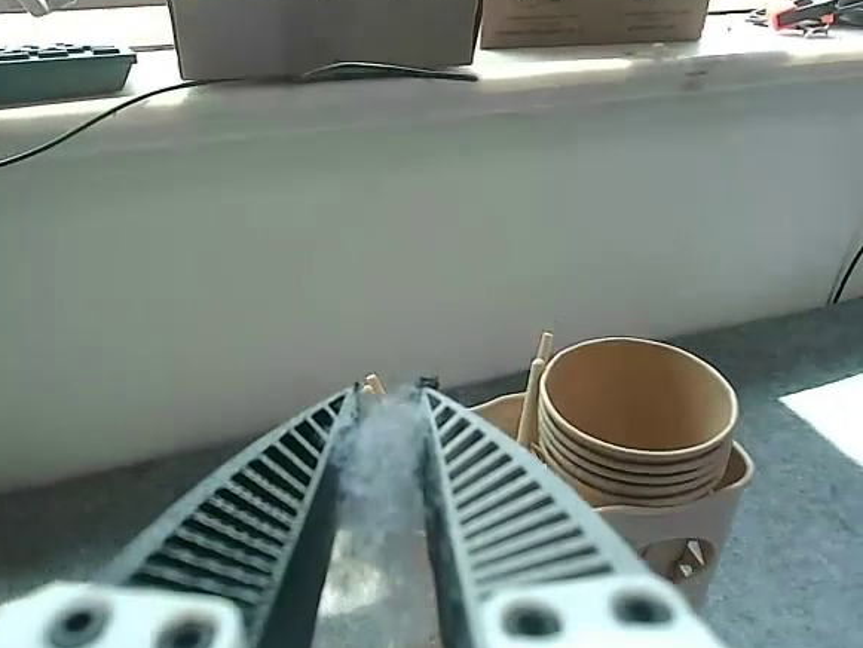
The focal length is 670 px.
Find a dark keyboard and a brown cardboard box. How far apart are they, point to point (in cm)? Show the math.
Dark keyboard: pixel (18, 67), depth ≈ 36.9 cm
Brown cardboard box: pixel (321, 18), depth ≈ 39.5 cm
Gap across the image ≈ 16.8 cm
Depth gap = 39.5 − 36.9 = 2.6 cm
Distance = √(gap across the image² + depth gap²) = √(16.8² + 2.6²) = 17.0 cm
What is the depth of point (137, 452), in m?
0.521
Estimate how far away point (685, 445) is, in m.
0.295
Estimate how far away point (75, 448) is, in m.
0.503
